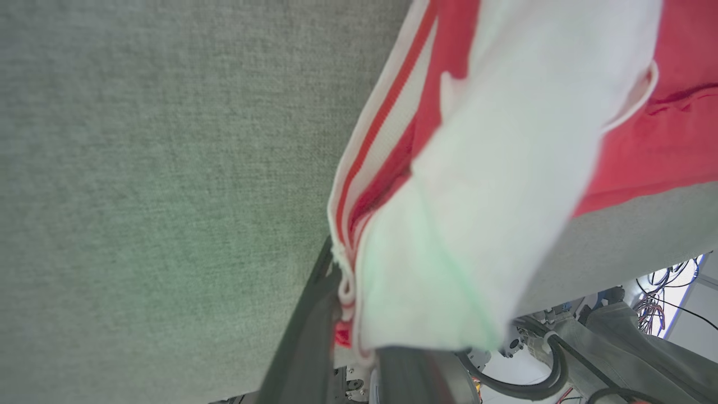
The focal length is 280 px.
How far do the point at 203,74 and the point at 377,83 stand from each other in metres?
0.05

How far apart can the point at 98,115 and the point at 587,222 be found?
22.9 cm

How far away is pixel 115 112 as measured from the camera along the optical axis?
68 mm

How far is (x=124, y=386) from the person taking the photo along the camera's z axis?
10.3 centimetres

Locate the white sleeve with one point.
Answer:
(493, 186)

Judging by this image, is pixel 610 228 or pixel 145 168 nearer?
pixel 145 168

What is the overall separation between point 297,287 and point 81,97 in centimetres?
8.9

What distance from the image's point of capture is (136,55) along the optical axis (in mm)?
65

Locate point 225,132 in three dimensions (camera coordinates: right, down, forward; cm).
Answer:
(-3.9, -1.8, 7.9)

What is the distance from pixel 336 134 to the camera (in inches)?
3.45

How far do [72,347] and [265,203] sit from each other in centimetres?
9.2

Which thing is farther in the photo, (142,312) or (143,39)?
(142,312)

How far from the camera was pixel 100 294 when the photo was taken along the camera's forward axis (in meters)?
0.09

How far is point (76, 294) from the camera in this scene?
0.275 ft

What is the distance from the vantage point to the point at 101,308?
3.49 inches

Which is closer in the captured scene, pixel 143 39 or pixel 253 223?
pixel 143 39

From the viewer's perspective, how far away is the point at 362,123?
8.5cm

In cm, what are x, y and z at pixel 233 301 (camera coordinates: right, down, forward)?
(-4.9, 4.2, 10.4)
